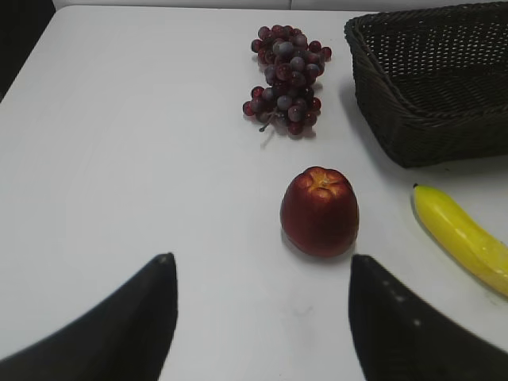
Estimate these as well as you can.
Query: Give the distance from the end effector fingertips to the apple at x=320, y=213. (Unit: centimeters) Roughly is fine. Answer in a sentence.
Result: The gap between the jaw tips and the apple at x=320, y=213 is about 21 cm.
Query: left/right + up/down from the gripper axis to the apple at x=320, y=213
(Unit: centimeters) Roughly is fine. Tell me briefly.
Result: Shift 5 cm to the right and 7 cm down.
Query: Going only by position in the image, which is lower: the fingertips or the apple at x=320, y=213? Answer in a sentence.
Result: The fingertips are lower in the image.
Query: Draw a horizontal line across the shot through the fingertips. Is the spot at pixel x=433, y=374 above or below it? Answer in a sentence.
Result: The spot at pixel x=433, y=374 appears below the fingertips in the shot.
